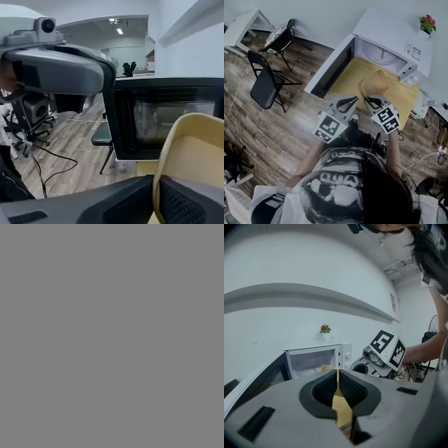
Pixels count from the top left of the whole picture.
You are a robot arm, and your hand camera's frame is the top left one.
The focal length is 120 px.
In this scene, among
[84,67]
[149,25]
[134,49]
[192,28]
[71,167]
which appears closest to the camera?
[84,67]

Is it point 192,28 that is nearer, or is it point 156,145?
point 156,145

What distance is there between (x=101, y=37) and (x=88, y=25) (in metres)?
0.740

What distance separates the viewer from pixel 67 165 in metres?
1.475

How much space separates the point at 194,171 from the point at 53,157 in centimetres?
187.4

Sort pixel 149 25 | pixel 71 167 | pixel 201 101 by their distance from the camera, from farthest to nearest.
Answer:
pixel 149 25 → pixel 71 167 → pixel 201 101

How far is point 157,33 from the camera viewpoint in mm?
2418

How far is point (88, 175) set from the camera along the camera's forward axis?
127.2cm

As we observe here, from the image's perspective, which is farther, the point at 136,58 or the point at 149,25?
the point at 136,58

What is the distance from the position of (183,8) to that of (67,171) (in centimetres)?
209.5

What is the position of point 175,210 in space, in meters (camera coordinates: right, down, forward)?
(0.041, 0.075, 0.067)

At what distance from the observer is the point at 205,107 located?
24.6cm

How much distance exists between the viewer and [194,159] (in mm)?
112

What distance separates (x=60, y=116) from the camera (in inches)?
119.84

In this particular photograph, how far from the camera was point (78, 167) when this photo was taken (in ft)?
4.612

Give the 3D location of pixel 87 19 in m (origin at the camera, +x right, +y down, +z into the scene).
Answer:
(-0.730, -2.175, 2.708)

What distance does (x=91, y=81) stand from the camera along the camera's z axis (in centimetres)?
9.4

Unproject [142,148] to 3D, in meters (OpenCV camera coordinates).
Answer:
(0.084, 0.105, 0.338)

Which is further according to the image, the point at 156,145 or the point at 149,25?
the point at 149,25

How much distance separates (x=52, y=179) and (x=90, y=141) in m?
0.735

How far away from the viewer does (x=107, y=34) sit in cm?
458.3

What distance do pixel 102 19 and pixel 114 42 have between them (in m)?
2.031

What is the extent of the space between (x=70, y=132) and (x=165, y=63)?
243.0 centimetres
